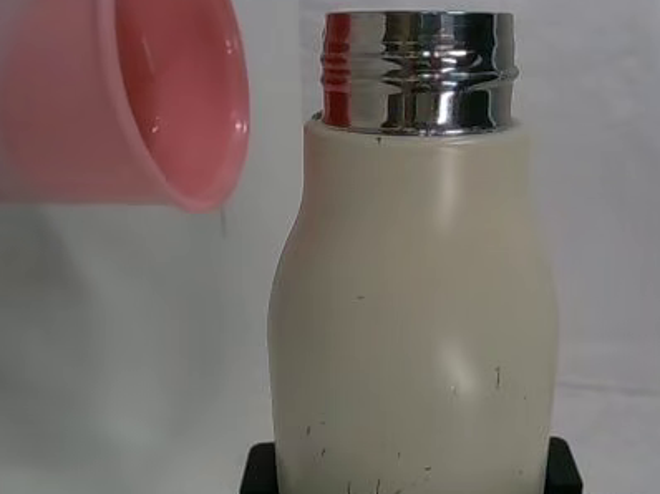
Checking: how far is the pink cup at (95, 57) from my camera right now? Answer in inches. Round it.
5 inches.
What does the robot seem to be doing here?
Gripping or about to grip a bottle
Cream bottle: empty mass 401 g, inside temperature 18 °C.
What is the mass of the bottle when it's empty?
The bottle's empty mass is 401 g.
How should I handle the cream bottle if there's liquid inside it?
Keep it upright, since it's open.
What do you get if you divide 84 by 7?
Dividing 84 by 7 gives 12.
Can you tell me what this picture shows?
A cream bottle with a shiny metal threaded neck stands between two black gripper tips, with a pink cup-like object tilted on its side at the upper left against a pale background.
